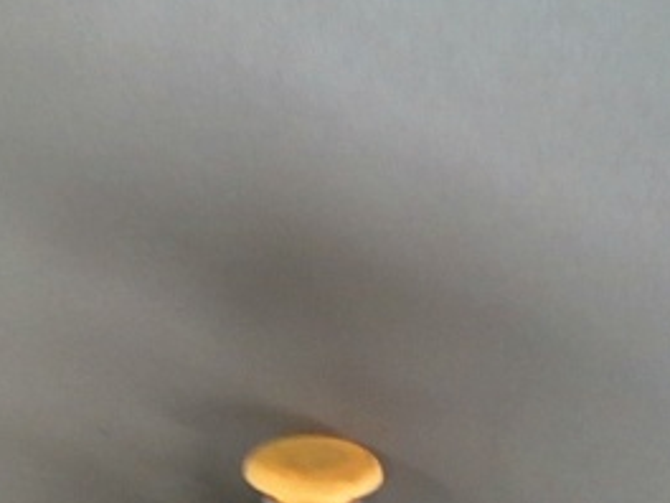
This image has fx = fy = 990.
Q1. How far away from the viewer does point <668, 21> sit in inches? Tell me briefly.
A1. In this image, the depth of point <668, 21> is roughly 10.6 in.

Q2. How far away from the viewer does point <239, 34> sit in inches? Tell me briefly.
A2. In this image, the depth of point <239, 34> is roughly 10.7 in.

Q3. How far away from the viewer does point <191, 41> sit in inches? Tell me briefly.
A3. In this image, the depth of point <191, 41> is roughly 10.7 in.

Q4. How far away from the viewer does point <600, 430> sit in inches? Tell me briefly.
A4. In this image, the depth of point <600, 430> is roughly 11.4 in.

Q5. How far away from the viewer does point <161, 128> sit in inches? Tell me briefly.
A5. In this image, the depth of point <161, 128> is roughly 10.9 in.

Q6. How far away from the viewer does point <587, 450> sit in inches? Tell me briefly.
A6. In this image, the depth of point <587, 450> is roughly 11.5 in.

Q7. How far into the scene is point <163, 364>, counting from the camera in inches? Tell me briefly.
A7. The distance from the camera to point <163, 364> is 11.4 in.

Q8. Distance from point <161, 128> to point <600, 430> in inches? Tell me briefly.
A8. The actual distance between point <600, 430> and point <161, 128> is close to 6.1 in.

